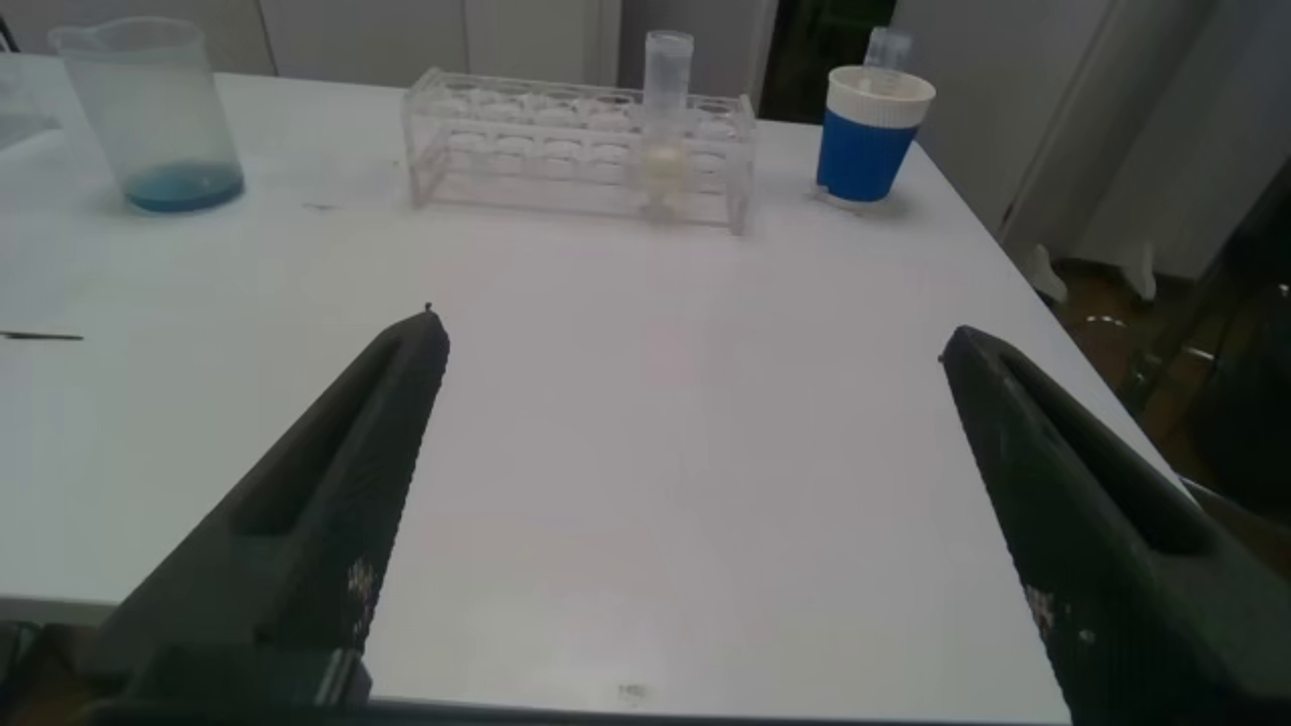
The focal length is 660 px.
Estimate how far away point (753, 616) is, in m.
0.246
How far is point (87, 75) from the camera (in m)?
0.380
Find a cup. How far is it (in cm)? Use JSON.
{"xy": [880, 99], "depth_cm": 45.4}
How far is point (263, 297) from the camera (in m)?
0.373
